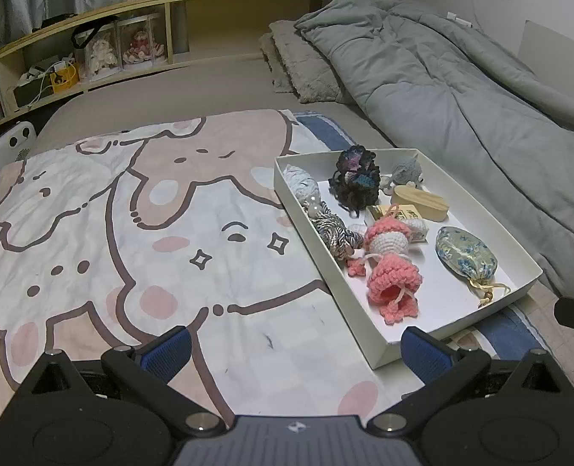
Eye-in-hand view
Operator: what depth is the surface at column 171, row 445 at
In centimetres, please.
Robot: It's about 4.9cm away.
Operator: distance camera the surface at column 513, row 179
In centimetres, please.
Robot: Its depth is about 42.2cm.
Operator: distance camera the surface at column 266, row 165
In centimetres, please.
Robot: It's about 53.2cm away.
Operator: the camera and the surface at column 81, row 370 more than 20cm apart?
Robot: no
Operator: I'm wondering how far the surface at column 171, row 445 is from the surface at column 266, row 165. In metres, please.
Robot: I get 0.508m.
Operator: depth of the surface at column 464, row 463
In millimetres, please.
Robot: 39mm or so.
